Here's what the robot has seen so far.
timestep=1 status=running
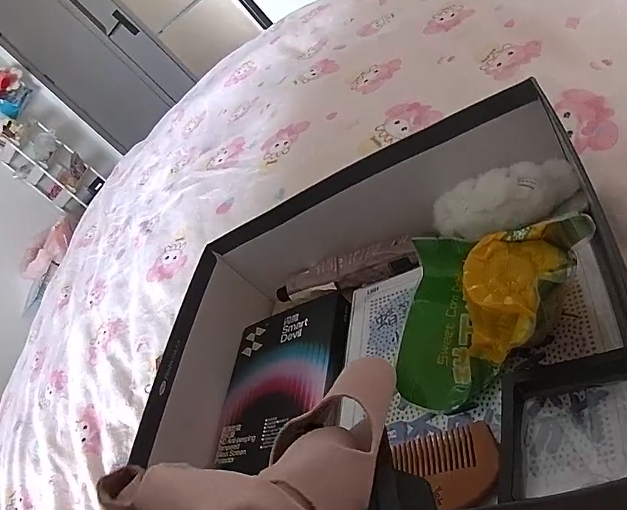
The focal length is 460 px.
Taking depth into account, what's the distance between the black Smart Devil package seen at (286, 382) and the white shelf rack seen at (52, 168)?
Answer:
About 2638 mm
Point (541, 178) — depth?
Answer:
About 255 mm
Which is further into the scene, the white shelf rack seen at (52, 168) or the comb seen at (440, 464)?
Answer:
The white shelf rack
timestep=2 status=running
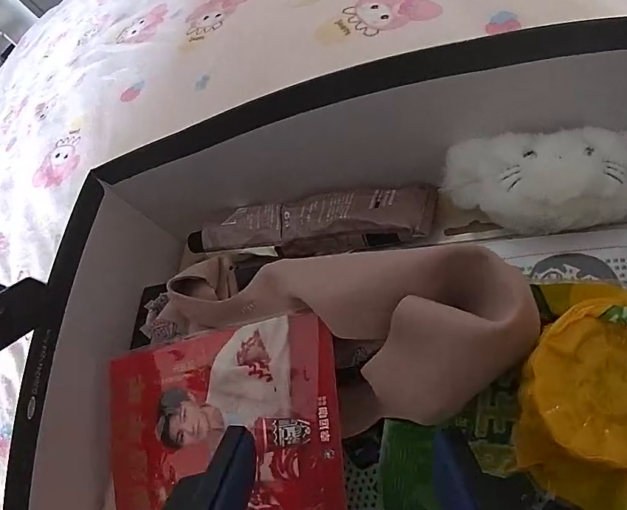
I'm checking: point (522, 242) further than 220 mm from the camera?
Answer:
Nope
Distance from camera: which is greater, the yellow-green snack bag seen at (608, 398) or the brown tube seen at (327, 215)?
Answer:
The brown tube
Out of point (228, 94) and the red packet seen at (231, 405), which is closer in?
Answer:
The red packet seen at (231, 405)
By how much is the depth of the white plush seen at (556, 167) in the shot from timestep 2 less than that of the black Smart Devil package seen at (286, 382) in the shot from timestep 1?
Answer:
160 mm
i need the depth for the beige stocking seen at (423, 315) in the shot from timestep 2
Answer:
About 137 mm
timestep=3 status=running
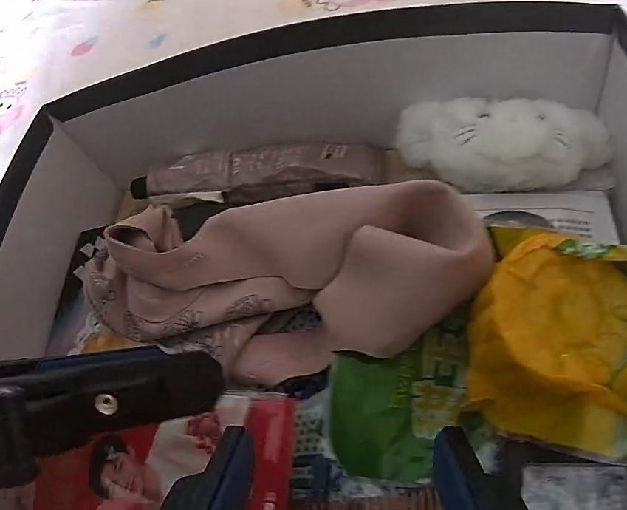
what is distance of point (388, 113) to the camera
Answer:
About 212 mm
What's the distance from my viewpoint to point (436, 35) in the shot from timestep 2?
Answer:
About 301 mm
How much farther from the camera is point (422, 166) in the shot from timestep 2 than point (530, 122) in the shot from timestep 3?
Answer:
43 mm
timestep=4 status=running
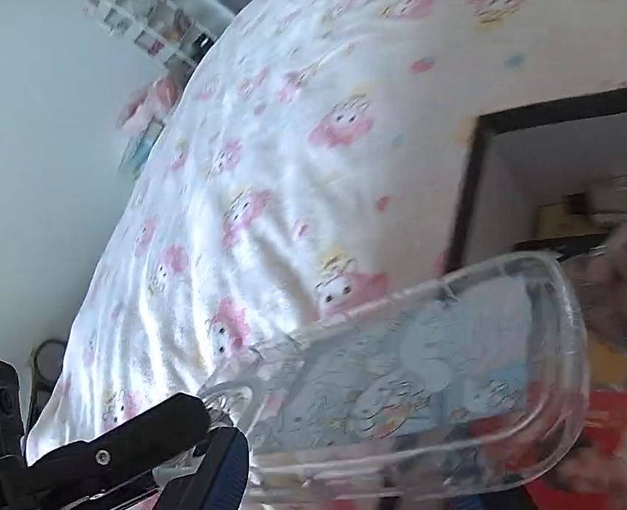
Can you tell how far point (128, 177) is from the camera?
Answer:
About 2228 mm
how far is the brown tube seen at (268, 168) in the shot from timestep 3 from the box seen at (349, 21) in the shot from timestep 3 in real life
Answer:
About 82 mm
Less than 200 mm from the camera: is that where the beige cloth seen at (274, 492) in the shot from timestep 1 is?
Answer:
Yep
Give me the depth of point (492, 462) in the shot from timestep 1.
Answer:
About 182 mm
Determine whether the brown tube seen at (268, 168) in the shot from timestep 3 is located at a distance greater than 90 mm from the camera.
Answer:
Yep
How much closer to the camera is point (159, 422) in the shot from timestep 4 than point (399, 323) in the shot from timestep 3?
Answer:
21 mm
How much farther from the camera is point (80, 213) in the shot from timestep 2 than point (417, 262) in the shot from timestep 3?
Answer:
101 mm
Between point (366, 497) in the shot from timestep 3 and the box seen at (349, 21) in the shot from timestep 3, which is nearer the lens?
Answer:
Point (366, 497) in the shot from timestep 3
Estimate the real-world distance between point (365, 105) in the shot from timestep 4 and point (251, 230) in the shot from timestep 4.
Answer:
About 192 mm
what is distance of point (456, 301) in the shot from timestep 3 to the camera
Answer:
About 142 mm
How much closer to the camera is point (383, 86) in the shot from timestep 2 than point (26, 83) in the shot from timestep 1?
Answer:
2255 mm
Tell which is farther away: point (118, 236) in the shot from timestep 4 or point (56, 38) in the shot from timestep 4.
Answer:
Point (56, 38) in the shot from timestep 4
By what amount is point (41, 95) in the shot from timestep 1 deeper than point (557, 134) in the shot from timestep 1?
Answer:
About 2246 mm
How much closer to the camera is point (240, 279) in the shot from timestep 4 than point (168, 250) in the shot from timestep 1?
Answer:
178 mm
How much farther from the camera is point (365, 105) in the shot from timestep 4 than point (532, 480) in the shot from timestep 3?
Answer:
363 mm
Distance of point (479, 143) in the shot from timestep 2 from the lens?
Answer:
About 186 mm
